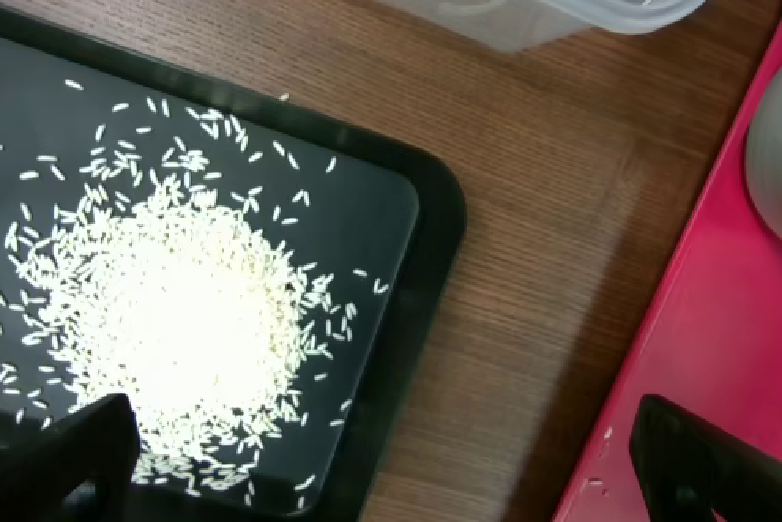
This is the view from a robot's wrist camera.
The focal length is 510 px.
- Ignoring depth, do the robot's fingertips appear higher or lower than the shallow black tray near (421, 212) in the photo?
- Lower.
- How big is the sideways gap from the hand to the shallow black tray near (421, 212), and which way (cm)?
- Right 1.4 centimeters.
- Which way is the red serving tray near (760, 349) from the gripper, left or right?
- Right.
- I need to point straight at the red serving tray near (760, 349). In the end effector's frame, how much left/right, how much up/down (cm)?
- Right 17.9 centimeters, down 8.2 centimeters.
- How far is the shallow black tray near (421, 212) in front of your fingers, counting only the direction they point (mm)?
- 127 millimeters.
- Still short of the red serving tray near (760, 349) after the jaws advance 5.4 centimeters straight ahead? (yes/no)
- Yes.
